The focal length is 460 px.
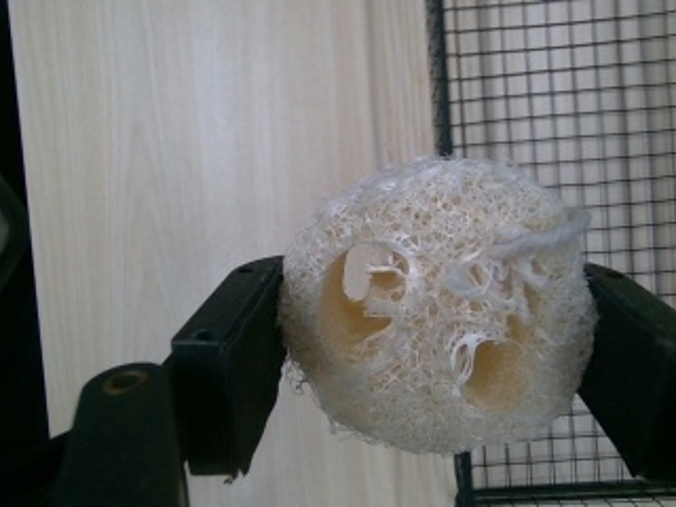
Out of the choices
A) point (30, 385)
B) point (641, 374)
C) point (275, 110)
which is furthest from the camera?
point (30, 385)

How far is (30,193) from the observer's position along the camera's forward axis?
0.28 meters

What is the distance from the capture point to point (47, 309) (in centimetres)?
28.6

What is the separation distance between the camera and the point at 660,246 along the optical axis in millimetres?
243

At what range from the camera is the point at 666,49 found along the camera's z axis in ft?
0.79

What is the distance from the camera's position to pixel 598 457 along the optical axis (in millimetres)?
253

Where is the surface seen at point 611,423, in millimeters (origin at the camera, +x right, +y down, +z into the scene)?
(46, 29, 73)

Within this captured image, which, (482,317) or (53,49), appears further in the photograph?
(53,49)

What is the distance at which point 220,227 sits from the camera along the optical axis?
0.27 meters

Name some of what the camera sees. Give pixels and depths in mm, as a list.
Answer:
- loofah [438,303]: 70 mm

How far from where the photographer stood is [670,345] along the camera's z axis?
6.0cm

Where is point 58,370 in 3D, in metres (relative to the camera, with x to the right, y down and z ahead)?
(-0.166, 0.070, 0.287)

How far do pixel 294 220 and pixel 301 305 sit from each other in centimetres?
19.0

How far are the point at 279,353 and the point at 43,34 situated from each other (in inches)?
11.41

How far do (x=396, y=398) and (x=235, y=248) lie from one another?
21.1 centimetres

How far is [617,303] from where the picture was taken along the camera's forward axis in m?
0.07

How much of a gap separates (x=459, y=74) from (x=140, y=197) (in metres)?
0.20

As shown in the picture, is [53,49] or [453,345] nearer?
[453,345]
